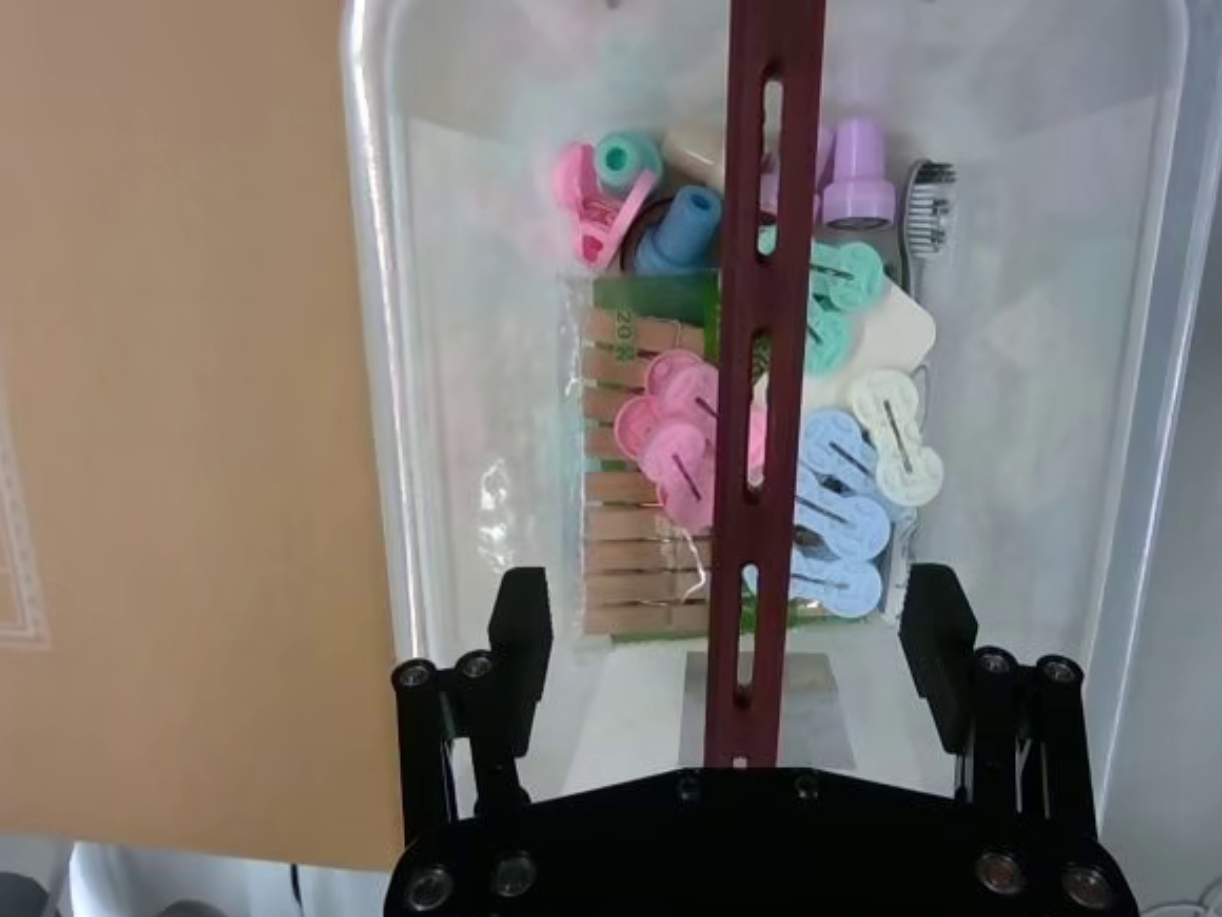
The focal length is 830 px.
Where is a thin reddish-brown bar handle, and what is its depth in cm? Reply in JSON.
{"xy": [774, 32], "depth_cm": 15.6}
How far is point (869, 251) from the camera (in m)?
0.297
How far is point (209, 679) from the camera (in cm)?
46.6
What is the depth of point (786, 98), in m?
0.159
